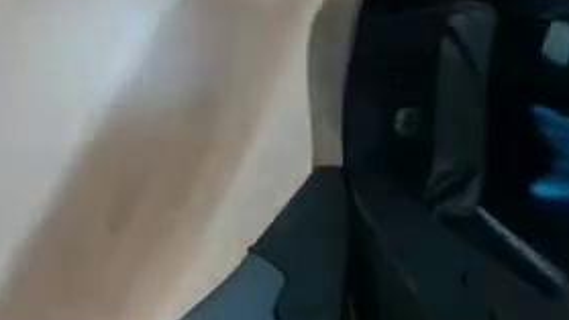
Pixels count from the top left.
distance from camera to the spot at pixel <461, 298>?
The depth is 6.6 centimetres.
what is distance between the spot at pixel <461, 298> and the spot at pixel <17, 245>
That's roughly 14.9 centimetres.
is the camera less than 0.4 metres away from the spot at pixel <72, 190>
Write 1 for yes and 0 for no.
1
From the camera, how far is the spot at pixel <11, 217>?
It's roughly 18.4 centimetres from the lens.
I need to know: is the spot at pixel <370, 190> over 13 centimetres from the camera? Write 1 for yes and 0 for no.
0
